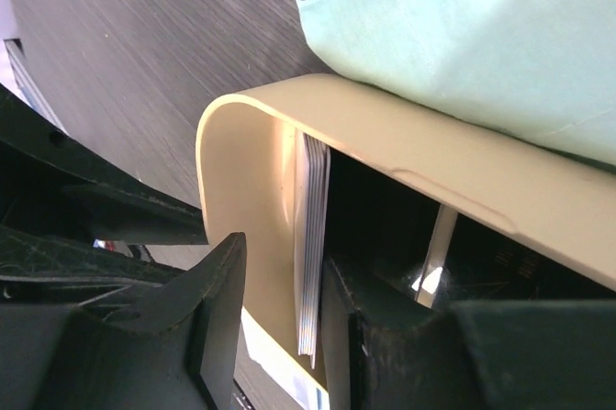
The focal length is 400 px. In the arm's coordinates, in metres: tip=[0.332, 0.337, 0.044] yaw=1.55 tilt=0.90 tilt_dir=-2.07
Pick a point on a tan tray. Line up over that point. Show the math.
Tan tray: pixel (600, 222)
Going straight down, the gripper lands at: (321, 220)
Offset right in the image ≈ 0.086 m
Offset up in the image ≈ 0.049 m
Image right, in the arm's axes = (cos(yaw), sin(yaw)) = (cos(1.55), sin(1.55)) = (0.021, 1.000)
Image up, in the arm's axes = (-sin(yaw), cos(yaw)) = (-1.000, 0.021)
Move = offset right · image right + offset up · image up = 0.086 · (0.021, 1.000) + 0.049 · (-1.000, 0.021) = (-0.047, 0.087) m
New position = tip + move = (0.332, 0.337) + (-0.047, 0.087) = (0.285, 0.424) m
Distance to move = √((-0.047)² + 0.087²) = 0.099 m
Lined up before moving (within 0.02 m)? 0.099 ≥ 0.02, so no
